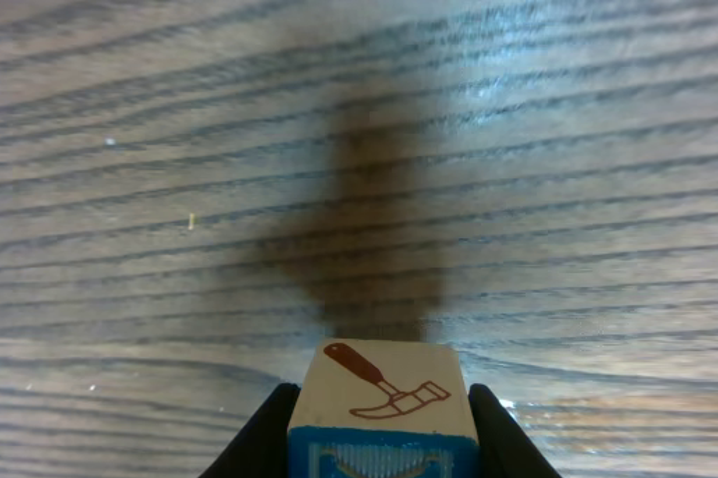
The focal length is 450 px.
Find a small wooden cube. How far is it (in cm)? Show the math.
Location: (384, 438)
Edge pixels: (290, 420), (473, 420)
Span in pixels = 473 - 290 = 183 px
Real span ≈ 3.1 cm
Depth = focal length · real span / span in pixels = 450 · 3.1 / 183 = 7.6 cm
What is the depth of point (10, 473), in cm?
14.0
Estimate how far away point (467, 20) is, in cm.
10.0
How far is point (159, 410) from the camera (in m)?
0.131
